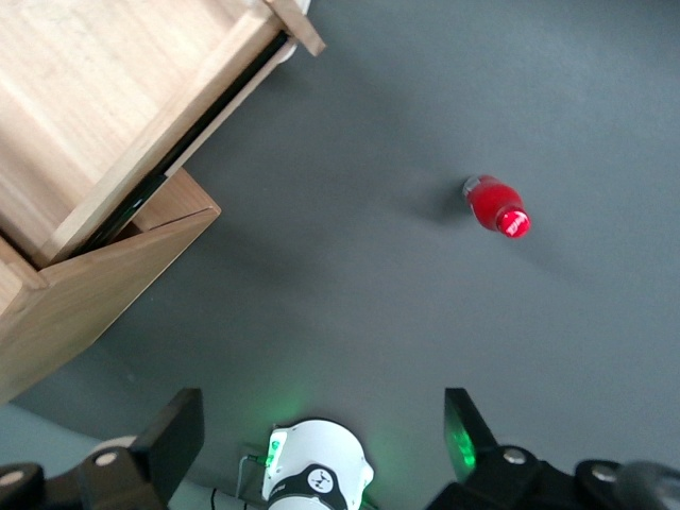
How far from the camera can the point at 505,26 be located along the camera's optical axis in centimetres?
49.8

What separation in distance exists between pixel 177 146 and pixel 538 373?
0.59 meters

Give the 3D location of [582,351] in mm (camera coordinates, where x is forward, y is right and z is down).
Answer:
(609, 356, 144)

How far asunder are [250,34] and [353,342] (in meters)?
0.48

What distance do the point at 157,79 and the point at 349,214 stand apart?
1.002 feet

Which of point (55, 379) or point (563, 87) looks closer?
point (563, 87)

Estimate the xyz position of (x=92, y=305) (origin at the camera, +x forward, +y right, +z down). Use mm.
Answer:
(473, -294, 59)

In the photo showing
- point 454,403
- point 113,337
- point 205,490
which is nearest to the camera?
point 454,403

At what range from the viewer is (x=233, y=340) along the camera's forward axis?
68.3 centimetres

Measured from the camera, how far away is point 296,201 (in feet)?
1.96

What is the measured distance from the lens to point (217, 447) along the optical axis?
75.7cm

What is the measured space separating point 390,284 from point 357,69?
11.94 inches

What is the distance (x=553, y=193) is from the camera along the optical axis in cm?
54.9

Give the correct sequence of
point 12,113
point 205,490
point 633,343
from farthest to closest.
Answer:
point 205,490, point 633,343, point 12,113

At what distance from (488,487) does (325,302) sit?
561 millimetres

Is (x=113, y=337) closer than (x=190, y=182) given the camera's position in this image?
No

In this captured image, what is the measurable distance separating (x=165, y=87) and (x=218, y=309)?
39.2 cm

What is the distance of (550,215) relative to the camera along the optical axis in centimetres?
55.7

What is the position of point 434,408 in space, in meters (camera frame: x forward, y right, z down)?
(0.672, 0.146, 0.252)

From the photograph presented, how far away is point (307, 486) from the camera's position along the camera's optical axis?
0.59 meters

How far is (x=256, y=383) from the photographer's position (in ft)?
2.31

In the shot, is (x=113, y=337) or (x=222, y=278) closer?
(x=222, y=278)

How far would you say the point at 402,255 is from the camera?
602 millimetres
